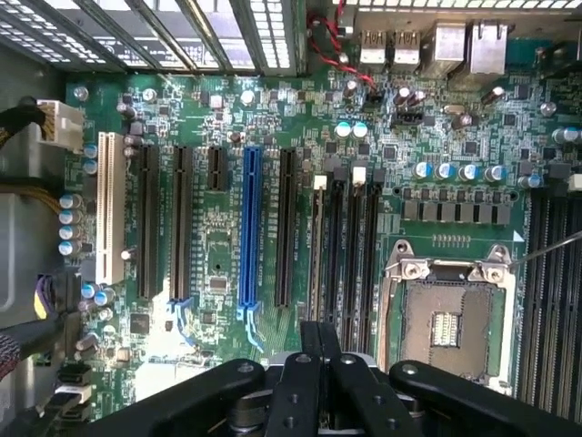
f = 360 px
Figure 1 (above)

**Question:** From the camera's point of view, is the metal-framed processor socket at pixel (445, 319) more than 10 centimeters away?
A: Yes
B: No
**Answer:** A

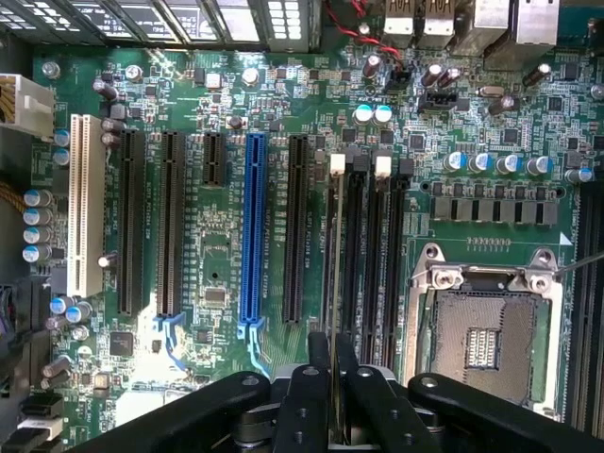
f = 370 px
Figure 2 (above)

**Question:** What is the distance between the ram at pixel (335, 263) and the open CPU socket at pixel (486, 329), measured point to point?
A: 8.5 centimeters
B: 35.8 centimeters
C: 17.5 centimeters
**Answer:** A

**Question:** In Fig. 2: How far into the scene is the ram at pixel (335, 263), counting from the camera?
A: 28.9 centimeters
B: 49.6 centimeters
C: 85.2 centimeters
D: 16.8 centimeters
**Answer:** D

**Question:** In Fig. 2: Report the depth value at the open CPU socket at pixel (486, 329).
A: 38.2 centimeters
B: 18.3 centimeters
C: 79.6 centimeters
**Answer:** B

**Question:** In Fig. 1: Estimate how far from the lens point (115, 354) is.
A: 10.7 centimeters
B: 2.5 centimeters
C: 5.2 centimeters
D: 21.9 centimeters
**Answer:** D

